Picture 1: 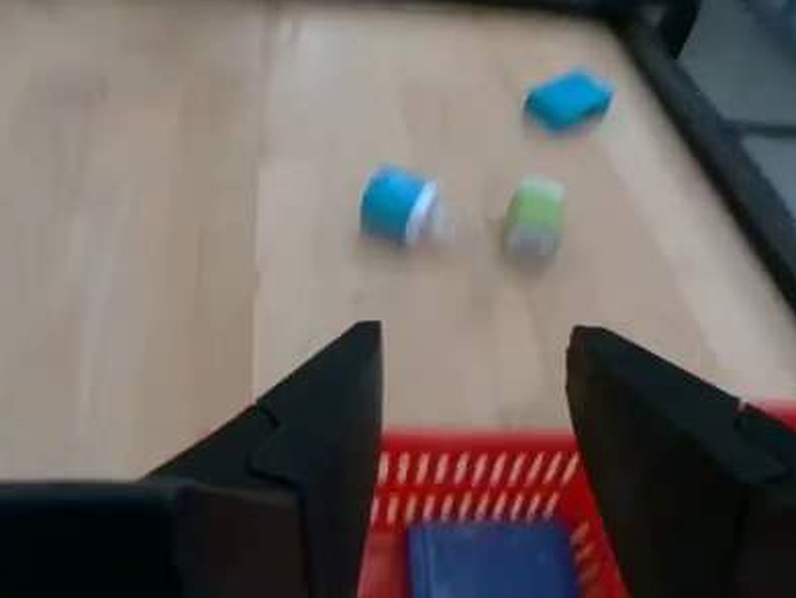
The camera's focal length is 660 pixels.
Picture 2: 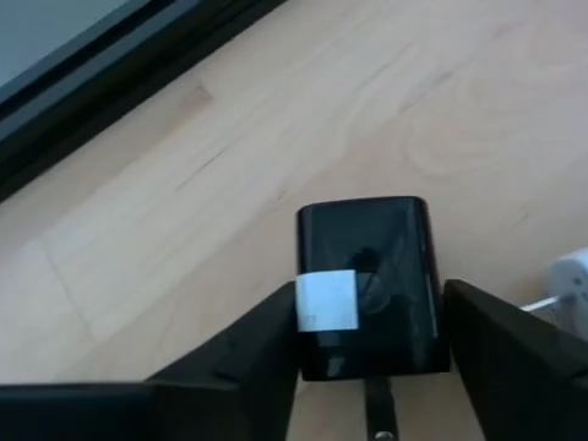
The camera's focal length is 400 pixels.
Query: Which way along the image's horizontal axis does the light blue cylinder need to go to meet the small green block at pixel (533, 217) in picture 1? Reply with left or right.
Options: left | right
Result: right
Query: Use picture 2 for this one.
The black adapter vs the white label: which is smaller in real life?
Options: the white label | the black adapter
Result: the white label
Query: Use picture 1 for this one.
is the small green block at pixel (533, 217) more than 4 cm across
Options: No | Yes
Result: No
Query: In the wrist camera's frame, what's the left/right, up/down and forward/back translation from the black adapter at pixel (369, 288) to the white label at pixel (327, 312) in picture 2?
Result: 0.9 cm to the left, 0.5 cm down, 0.0 cm back
